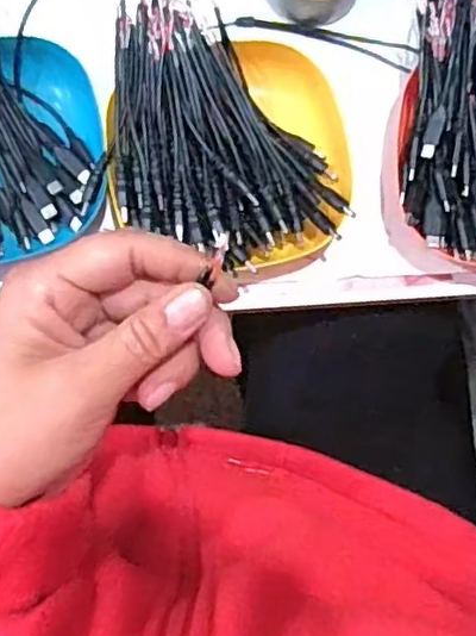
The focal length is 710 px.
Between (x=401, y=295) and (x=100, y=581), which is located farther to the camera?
(x=401, y=295)

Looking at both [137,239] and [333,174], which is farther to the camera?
[333,174]

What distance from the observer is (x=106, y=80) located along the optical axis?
402 millimetres

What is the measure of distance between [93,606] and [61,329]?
11.2 cm

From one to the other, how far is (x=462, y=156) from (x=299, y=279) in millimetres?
116

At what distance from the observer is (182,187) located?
40.0 cm

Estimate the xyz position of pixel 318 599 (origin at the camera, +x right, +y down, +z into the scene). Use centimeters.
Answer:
(3.2, 11.4, 30.3)

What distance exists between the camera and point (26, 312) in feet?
0.820

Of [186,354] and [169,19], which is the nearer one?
[186,354]

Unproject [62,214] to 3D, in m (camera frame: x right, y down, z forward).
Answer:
(-0.104, -0.061, 0.408)

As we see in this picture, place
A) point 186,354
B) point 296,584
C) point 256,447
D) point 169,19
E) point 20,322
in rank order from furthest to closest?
point 256,447 → point 169,19 → point 296,584 → point 186,354 → point 20,322

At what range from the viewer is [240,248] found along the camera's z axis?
0.392 meters

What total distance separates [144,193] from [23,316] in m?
0.165

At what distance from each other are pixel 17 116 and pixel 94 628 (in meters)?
0.294

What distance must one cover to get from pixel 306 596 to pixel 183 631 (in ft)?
0.182

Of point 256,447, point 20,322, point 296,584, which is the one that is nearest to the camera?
point 20,322

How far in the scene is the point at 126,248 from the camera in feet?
0.843

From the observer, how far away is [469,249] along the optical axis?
40.6 cm

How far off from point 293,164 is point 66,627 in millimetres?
271

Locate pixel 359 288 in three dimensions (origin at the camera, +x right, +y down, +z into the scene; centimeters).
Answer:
(7.3, -1.8, 43.0)

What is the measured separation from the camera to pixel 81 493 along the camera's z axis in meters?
0.295

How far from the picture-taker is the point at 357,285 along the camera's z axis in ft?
1.409

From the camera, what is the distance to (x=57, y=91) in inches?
16.60
